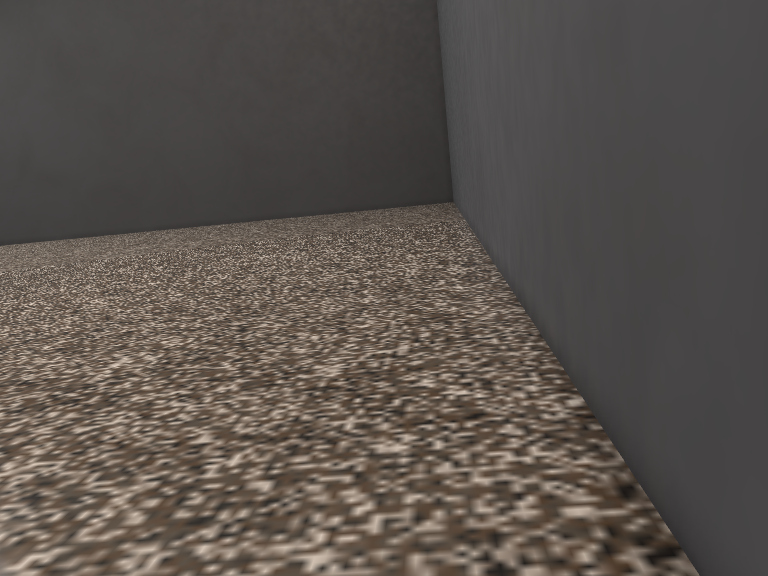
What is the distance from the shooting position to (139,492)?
0.550 meters

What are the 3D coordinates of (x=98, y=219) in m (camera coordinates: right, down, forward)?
(-2.214, -0.531, 5.652)

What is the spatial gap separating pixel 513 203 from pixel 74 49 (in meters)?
5.282

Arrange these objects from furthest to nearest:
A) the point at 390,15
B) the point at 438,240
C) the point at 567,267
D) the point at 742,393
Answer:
the point at 390,15
the point at 438,240
the point at 567,267
the point at 742,393

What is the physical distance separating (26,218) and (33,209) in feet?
0.307

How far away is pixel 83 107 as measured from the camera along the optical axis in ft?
18.132

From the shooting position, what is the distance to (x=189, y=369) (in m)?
0.932

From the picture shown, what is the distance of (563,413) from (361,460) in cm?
18.5

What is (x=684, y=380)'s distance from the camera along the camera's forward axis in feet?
1.209

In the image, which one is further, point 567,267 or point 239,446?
point 567,267

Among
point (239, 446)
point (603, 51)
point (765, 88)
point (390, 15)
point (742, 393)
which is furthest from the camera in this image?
point (390, 15)

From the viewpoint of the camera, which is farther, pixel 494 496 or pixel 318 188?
pixel 318 188

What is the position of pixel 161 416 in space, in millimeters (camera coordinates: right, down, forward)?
(-226, 130, 740)

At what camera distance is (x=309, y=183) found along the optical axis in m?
5.495

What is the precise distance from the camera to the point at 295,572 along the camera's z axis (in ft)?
1.355

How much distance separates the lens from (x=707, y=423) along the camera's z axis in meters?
0.340

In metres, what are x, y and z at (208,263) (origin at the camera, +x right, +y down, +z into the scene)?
(-0.578, -0.081, 2.401)

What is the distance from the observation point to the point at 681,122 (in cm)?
34.0

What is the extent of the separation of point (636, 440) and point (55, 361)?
873 millimetres

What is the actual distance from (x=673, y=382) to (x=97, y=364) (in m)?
0.840

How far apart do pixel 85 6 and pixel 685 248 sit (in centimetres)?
595.6

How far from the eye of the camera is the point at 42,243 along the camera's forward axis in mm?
5375
